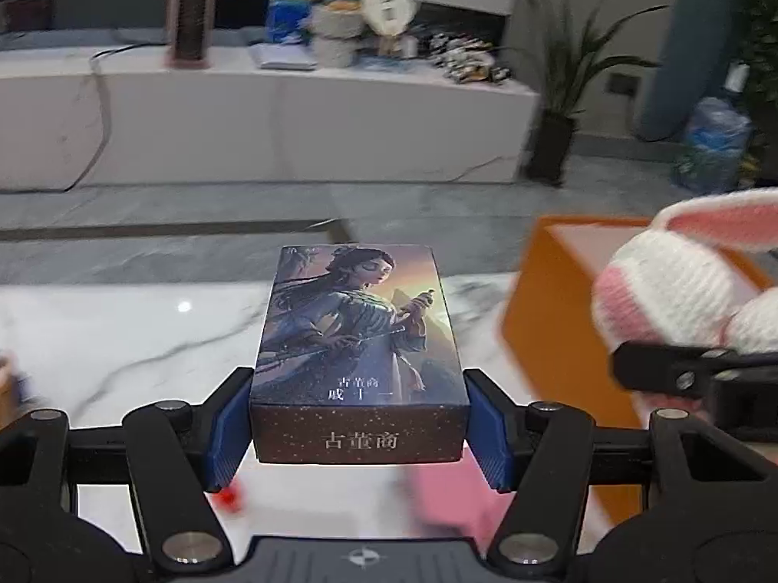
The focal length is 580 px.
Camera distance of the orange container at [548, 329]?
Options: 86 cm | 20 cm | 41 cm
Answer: 41 cm
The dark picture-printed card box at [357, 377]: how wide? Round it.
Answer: 5 cm.
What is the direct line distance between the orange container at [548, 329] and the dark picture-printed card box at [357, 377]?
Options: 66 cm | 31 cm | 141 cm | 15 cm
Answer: 31 cm
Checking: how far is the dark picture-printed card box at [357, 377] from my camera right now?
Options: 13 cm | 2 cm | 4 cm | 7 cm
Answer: 13 cm
